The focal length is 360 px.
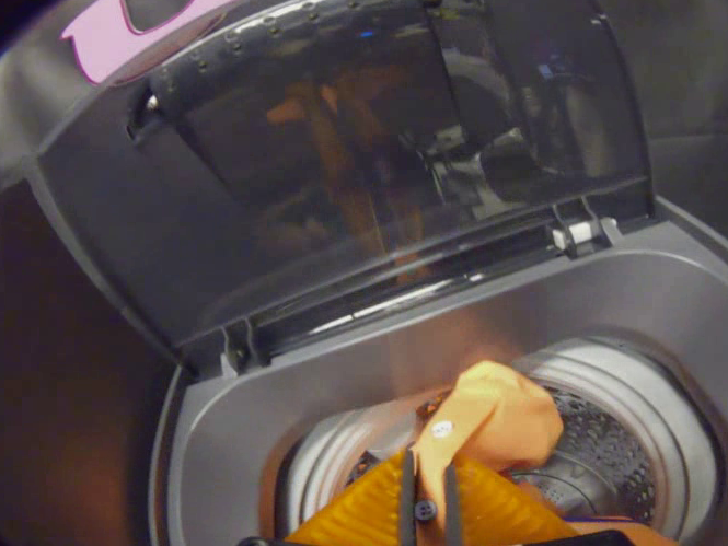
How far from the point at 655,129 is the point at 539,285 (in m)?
0.511

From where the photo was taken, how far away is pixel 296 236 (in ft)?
0.914

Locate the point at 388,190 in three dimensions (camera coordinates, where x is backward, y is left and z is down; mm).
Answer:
(-258, -16, -69)

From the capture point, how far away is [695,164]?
42.8 cm

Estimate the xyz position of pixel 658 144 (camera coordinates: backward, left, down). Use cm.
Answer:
(-42.0, -47.3, -27.8)

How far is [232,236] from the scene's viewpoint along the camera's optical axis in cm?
28.0

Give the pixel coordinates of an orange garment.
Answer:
(490, 416)

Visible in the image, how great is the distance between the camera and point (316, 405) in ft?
0.839

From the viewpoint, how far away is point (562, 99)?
0.195m

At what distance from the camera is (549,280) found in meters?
0.200

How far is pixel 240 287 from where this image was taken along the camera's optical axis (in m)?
0.299

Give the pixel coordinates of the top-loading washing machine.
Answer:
[711,334]

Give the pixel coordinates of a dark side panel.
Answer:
(21, 387)

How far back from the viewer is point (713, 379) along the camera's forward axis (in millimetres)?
130

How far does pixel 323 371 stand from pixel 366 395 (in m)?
0.040
